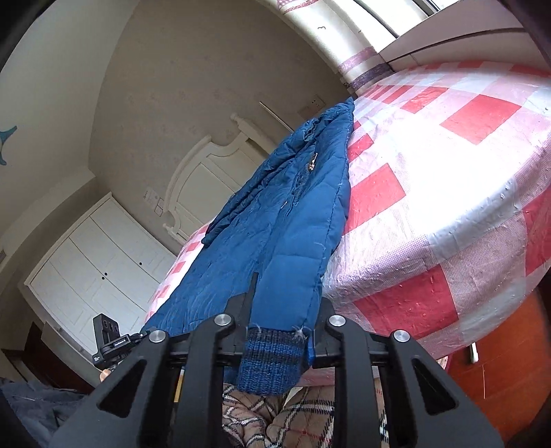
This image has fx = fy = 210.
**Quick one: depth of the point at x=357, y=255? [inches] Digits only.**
4.3

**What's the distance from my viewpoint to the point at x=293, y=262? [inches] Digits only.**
4.3

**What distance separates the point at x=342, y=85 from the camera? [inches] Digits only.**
39.9

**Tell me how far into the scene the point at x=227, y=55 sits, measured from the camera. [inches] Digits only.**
40.3

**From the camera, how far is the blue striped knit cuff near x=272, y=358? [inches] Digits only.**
3.0

